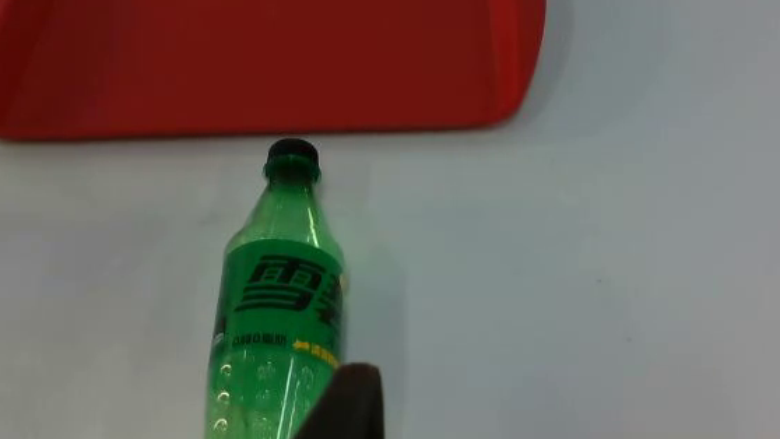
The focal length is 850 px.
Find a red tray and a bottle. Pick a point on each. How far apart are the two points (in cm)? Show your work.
Red tray: at (315, 10), depth: about 61.5 cm
Bottle: at (277, 334), depth: about 37.7 cm
Gap in the image plane: about 19.4 cm
Depth gap = 61.5 - 37.7 = 23.8 cm
Distance = sqrt(gap in the image plane^2 + depth gap^2) = sqrt(19.4^2 + 23.8^2) = 30.7 cm
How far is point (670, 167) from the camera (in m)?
0.507
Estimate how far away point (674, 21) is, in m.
0.594
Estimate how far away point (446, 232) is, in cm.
48.2
